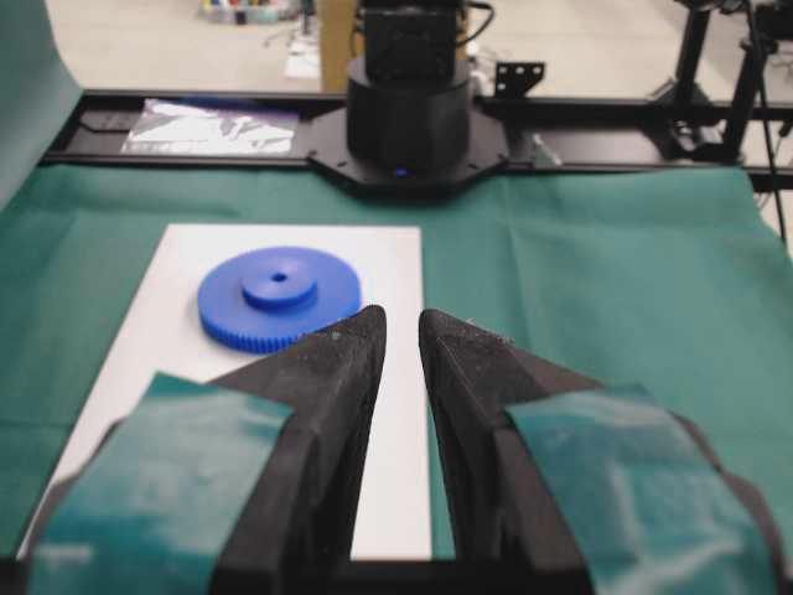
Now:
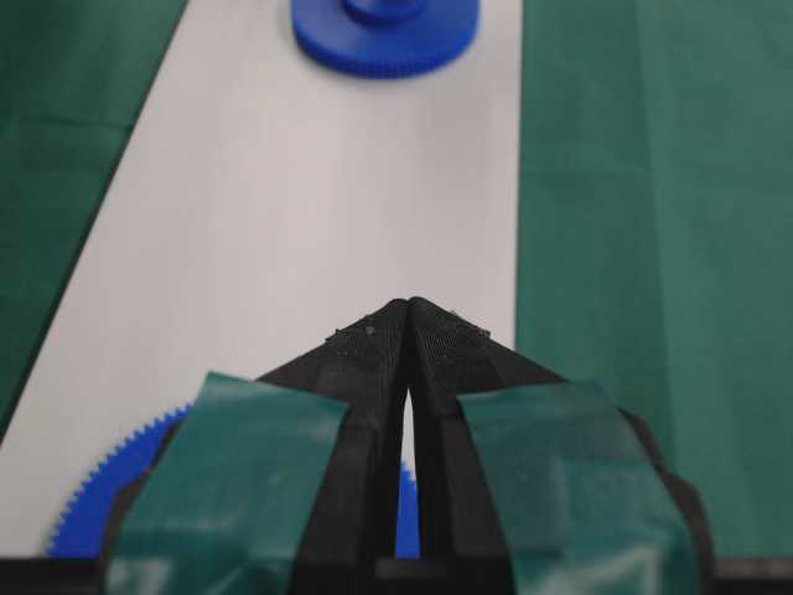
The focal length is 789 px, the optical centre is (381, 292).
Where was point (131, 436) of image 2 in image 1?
out of view
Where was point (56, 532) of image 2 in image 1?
out of view
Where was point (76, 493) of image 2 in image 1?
out of view
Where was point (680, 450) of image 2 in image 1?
out of view
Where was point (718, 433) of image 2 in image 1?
out of view
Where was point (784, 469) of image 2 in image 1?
out of view
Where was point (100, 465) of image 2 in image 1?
out of view
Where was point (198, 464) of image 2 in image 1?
on the gripper
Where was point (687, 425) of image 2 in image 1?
out of view
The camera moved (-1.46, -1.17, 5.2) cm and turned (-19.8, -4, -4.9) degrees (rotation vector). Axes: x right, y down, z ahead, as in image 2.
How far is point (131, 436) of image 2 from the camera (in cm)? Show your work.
In image 1: out of view, so can't triangulate
Depth ≈ 33.3 cm
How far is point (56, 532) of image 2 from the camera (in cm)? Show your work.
In image 1: out of view, so can't triangulate
Depth ≈ 31.0 cm
